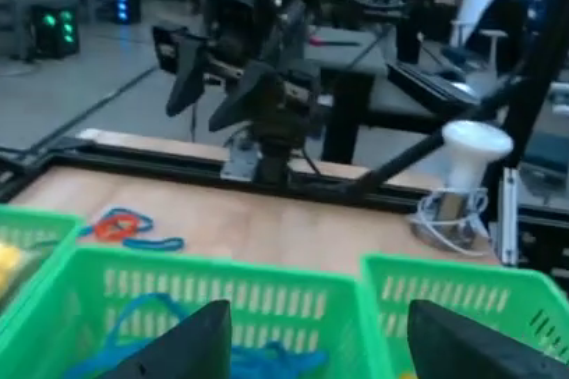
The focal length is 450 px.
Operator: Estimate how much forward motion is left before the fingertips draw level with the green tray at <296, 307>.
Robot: 0.118 m
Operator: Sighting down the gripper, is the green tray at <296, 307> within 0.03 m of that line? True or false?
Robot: false
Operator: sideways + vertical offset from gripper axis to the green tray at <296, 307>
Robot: left 0.002 m, down 0.063 m
